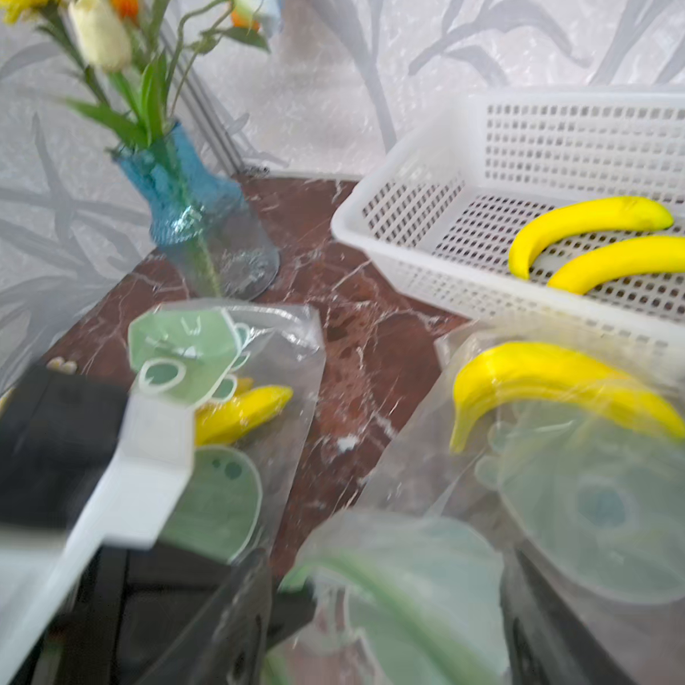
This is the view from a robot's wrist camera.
The gripper's remaining advance to be level with the banana at x=609, y=212 is 34 centimeters.
Aligning the claw with the banana at x=609, y=212 in the gripper's own frame takes 23 centimeters to the right and 3 centimeters up.
